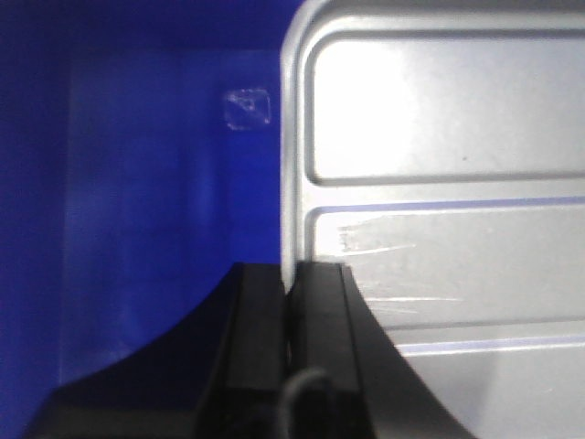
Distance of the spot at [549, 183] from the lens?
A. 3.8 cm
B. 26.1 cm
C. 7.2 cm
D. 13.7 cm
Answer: D.
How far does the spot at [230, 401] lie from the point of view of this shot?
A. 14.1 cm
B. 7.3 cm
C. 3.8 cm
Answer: B.
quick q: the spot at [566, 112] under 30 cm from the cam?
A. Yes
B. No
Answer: A.
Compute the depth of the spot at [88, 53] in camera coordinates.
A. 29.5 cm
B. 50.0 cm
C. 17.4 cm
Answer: A.
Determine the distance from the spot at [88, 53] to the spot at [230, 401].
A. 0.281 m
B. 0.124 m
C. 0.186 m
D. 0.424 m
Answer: A.
